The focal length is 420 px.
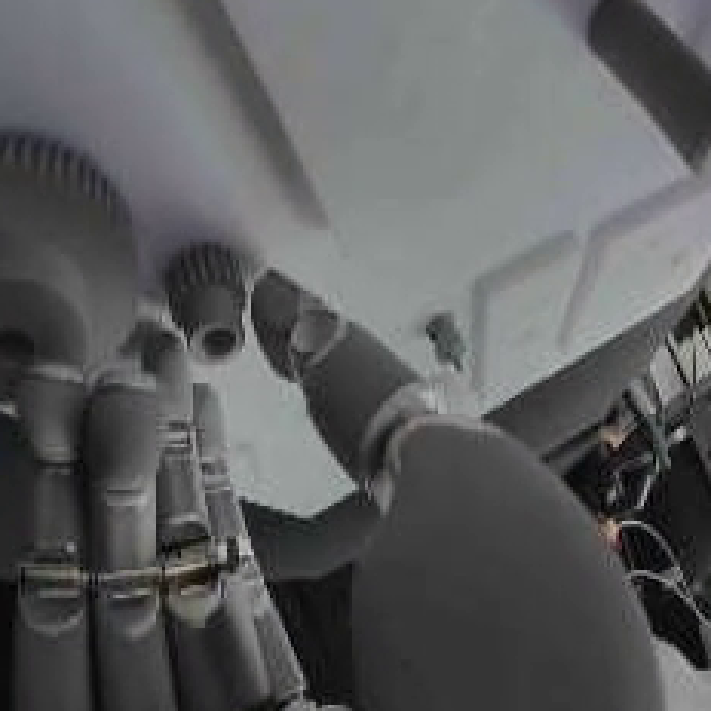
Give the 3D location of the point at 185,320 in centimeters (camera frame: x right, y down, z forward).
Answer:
(-4.2, -0.8, 10.0)

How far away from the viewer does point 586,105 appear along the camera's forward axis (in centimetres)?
10.4

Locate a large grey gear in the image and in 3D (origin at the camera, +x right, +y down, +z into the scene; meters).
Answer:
[7, 255], at (-0.062, -0.018, 0.059)

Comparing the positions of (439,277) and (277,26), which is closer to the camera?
(277,26)

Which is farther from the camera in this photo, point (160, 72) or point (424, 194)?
point (424, 194)

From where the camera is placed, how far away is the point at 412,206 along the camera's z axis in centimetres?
11.6

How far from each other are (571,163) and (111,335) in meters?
0.143

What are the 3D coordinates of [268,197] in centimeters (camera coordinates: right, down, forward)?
(-2.1, -3.3, 10.3)

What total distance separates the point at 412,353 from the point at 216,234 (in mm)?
115

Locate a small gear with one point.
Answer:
[219, 292]

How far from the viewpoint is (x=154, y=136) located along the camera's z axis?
0.078 m

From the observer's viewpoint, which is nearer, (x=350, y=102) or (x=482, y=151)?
(x=350, y=102)

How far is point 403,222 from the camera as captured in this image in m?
0.119

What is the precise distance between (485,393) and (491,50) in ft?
0.723

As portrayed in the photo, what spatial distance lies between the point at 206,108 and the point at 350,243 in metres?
0.048

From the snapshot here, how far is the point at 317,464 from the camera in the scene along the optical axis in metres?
0.255

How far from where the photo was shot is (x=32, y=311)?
2.59 inches

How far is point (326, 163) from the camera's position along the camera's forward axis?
0.293ft

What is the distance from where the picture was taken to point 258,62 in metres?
0.066
